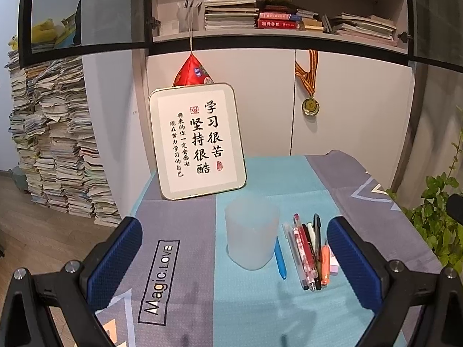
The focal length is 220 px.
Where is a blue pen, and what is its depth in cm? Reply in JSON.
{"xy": [277, 250], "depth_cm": 33.2}
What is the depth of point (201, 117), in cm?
47.4
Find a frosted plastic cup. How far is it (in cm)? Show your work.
Pixel: (251, 217)
Opposite edges: (226, 232), (277, 232)
Apparent span = 277 - 226 = 51 px
True span ~ 6.8 cm
Depth = focal length * true span / apparent span = 220 * 6.8 / 51 = 29.3 cm
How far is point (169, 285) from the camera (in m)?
0.271
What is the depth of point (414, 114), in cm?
72.8
